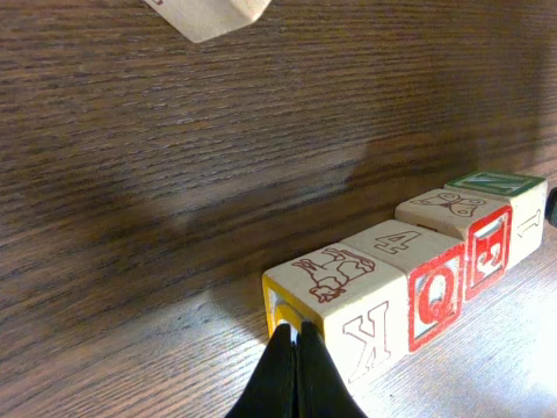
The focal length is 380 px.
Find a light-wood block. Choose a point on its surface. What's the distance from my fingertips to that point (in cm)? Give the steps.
Where the fingertips would meet: pixel (296, 343), depth ≈ 9.5 cm
Light-wood block: pixel (469, 218), depth ≈ 12.6 cm
Ahead = object depth − fingertip depth = 12.6 − 9.5 = 3.1 cm
Right of the fingertips ≈ 5.8 cm
Down from the fingertips ≈ -3.1 cm
Distance = √(ahead² + right² + down²) = √(3.1² + 5.8² + (-3.1)²) = 7.3 cm
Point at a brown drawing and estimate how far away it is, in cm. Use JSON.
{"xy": [333, 273], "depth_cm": 10.9}
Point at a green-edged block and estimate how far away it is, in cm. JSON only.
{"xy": [508, 185], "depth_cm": 15.1}
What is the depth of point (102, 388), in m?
0.093
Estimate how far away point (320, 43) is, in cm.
11.1
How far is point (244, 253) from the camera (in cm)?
11.0
